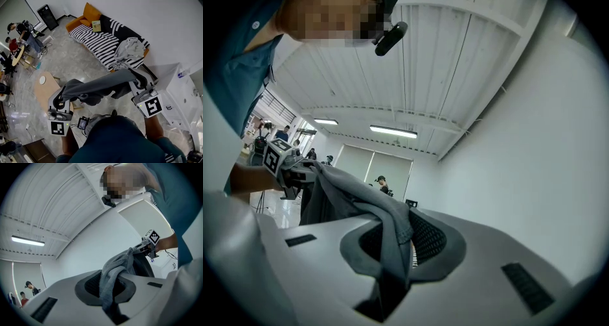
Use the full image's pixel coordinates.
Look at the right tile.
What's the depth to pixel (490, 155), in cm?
107.9 cm

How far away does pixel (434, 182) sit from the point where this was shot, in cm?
348.5 cm

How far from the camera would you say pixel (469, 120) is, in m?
1.468 m

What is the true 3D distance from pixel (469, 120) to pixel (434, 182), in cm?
251.1 cm

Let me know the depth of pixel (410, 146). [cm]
366.5 cm

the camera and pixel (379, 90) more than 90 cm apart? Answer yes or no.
yes

